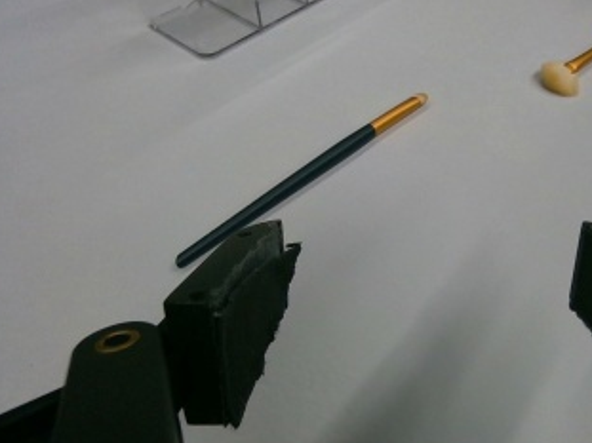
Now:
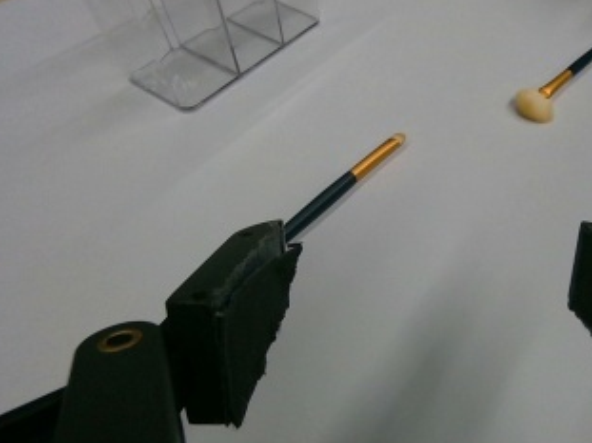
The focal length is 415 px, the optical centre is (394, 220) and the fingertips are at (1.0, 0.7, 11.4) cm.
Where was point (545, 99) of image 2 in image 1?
[571, 74]
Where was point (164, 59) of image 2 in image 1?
[187, 8]
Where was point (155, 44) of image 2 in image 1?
out of view
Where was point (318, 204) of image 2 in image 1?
[333, 155]
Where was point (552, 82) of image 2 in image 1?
[579, 58]
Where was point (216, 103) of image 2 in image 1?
[235, 53]
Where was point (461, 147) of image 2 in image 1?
[484, 111]
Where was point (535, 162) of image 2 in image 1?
[559, 133]
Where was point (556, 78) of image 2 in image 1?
[583, 55]
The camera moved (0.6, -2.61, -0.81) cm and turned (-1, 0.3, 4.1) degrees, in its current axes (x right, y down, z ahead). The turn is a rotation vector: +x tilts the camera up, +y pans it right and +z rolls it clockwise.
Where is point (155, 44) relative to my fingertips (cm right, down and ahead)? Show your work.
Match in image 1: out of view, so can't triangulate
Depth by eye ≈ 21.2 cm
Right of the camera ≈ -12.4 cm
Down from the camera ≈ -9.1 cm
From the fingertips = (right, down, depth) − fingertips = (-12.4, -9.1, 21.2) − (1.0, 0.7, 11.4) = (-13.4, -9.8, 9.8) cm
Between the fingers? no
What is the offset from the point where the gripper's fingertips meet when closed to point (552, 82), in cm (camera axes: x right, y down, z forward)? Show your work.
Match in image 1: (579, 58)
Lens distortion: small
Corrected for the turn = (579, 58) rotated by (1, -0.3, -4.1) degrees = (565, 37)
Parallax in y = 37 − 82 = -45 px
Pixels from centre = 37 − 220 = -183 px
Depth = (focal length × move down − pixels from centre × move ahead) / parallax = (415 × (-2.61) − (-183) × (-0.81)) / (-45) = (-1083.15 − 148.23) / (-45) = -1231.38 / (-45) = 27.4 cm
Right of the camera ≈ 10.5 cm
Down from the camera ≈ -9.2 cm
From the fingertips = (right, down, depth) − fingertips = (10.5, -9.2, 27.4) − (1.0, 0.7, 11.4) = (9.5, -9.9, 16.0) cm
Between the fingers? no
